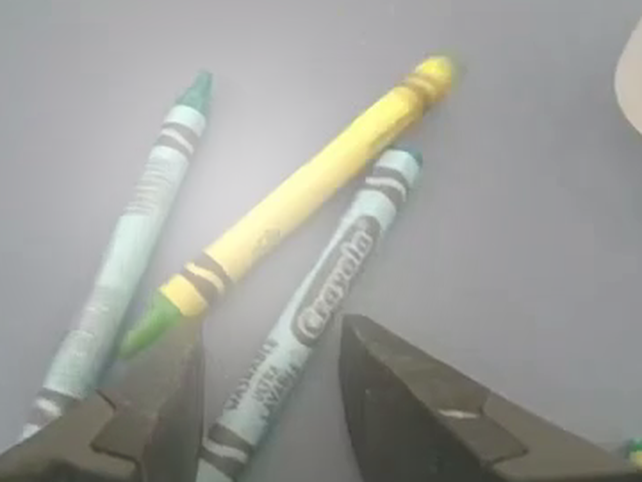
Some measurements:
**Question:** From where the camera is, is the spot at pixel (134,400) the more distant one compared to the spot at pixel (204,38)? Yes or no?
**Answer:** No.

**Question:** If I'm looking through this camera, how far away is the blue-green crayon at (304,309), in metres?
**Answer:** Approximately 0.110 metres.

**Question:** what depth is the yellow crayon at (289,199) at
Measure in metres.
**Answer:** Approximately 0.117 metres.

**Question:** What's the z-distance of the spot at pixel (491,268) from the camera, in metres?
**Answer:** Approximately 0.123 metres.

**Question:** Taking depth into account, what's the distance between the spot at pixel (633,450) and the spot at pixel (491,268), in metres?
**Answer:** Approximately 0.039 metres.

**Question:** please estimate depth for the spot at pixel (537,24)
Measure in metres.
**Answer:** Approximately 0.154 metres.

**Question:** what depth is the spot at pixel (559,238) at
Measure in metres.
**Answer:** Approximately 0.128 metres.

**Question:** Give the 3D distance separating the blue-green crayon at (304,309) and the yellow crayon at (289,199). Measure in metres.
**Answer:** Approximately 0.022 metres.

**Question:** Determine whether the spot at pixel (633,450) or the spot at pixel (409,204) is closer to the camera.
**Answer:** The spot at pixel (633,450).

